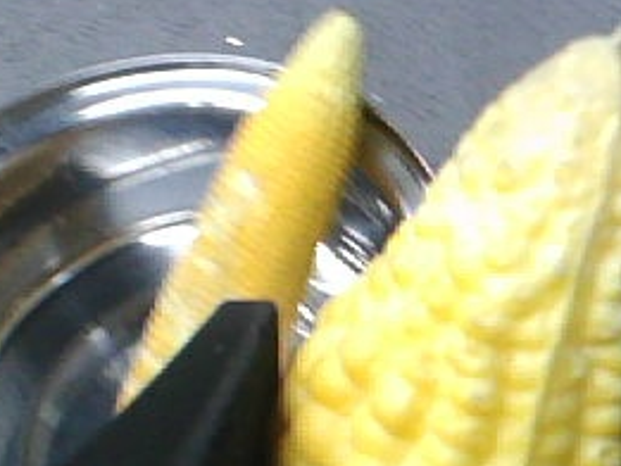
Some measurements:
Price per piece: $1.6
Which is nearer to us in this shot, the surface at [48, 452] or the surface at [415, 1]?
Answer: The surface at [48, 452]
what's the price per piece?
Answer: It's $1.6 per piece.
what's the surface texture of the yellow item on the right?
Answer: It's bumpy, covered in rounded kernels packed in rows.
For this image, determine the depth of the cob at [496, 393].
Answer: Roughly 100 mm
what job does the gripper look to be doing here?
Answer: Handling food at a metal bowl
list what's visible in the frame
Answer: Two corn cobs, a shiny metal bowl or pan, a black gripper finger and a dark grey surface.
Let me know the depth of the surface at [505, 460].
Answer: Roughly 100 mm
